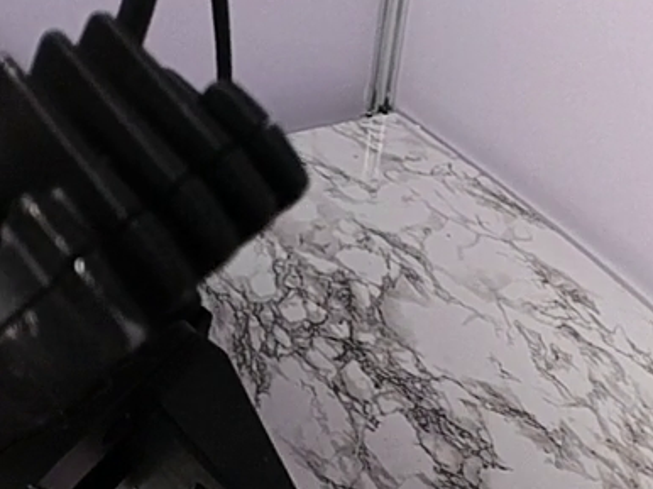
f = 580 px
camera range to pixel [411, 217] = 25.4 inches
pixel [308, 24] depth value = 30.4 inches
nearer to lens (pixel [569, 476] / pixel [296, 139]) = pixel [569, 476]
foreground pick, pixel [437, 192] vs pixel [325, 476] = pixel [325, 476]
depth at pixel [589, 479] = 15.6 inches
